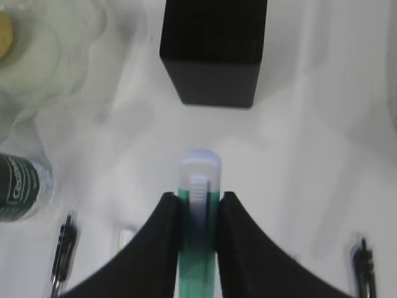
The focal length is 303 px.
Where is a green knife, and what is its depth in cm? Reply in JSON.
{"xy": [200, 171], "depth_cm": 10.5}
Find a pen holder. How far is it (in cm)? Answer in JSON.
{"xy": [214, 57], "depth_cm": 21.8}
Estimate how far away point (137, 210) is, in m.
0.306
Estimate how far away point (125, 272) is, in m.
0.067
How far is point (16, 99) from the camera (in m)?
0.343
